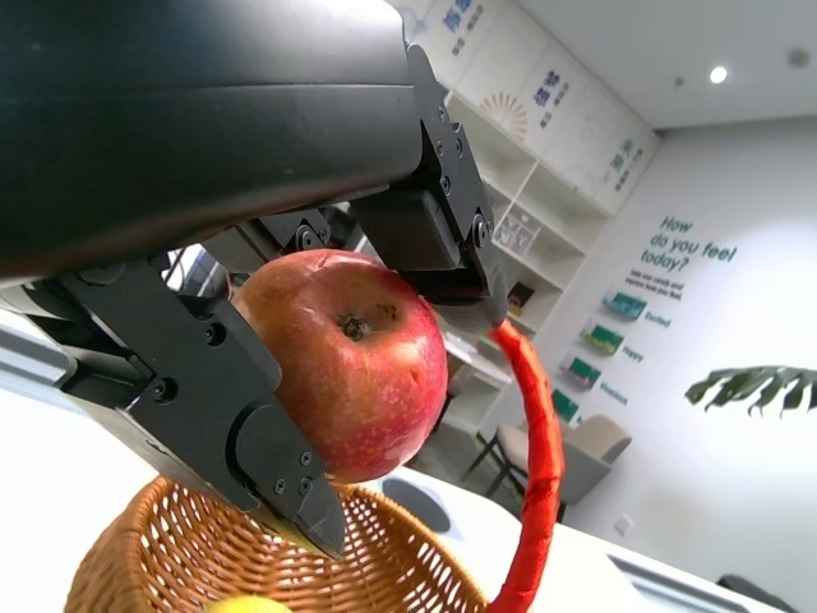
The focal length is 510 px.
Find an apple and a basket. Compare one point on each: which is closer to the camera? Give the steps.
Apple: at (352, 339), depth: about 13.2 cm
Basket: at (183, 549), depth: about 22.2 cm
Comparison: 13.2 < 22.2
Answer: apple
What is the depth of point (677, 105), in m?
3.461
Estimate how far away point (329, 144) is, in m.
0.079
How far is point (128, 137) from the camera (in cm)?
5.6
